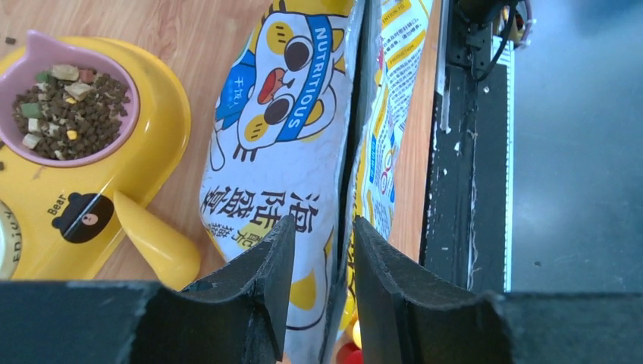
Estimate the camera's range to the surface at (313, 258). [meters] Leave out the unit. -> 0.17
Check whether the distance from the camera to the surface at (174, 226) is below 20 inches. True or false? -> True.
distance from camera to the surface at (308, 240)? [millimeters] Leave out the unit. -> 172
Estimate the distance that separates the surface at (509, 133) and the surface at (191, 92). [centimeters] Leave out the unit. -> 45
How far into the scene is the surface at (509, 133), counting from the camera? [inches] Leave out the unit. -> 19
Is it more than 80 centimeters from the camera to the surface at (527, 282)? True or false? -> False.
